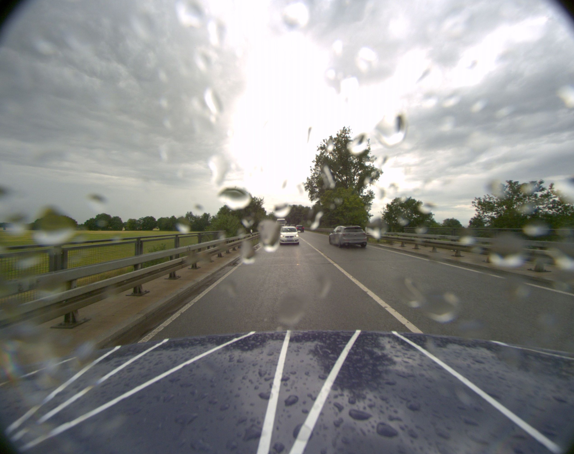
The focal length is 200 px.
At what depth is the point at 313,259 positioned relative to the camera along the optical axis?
10260 millimetres

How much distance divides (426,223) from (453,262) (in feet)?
141

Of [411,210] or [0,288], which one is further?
[411,210]

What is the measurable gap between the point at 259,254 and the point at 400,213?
43173 millimetres

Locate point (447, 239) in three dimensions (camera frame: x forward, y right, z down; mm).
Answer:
(10040, 7931, 628)

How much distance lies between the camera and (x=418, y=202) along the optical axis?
45.6m

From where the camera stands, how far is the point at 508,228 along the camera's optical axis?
24.2m

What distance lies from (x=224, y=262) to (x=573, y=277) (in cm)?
1120

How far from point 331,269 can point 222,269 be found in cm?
416

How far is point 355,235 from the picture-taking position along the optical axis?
11351mm

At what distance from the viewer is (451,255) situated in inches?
380

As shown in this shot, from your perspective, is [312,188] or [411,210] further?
[312,188]

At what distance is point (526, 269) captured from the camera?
6.54 meters

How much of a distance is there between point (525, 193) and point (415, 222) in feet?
70.8

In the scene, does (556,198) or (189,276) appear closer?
(189,276)

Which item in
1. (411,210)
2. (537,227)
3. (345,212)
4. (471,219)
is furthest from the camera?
(411,210)

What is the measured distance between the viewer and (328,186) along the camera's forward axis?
199 ft

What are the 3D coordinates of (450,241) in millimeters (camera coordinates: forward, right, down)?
(8515, 6868, 607)

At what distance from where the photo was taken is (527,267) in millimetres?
5504

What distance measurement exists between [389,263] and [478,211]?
2890 centimetres

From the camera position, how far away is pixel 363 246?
11244 millimetres

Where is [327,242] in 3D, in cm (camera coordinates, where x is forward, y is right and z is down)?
(2007, 397, 151)

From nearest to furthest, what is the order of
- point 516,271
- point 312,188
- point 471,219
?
point 516,271
point 471,219
point 312,188
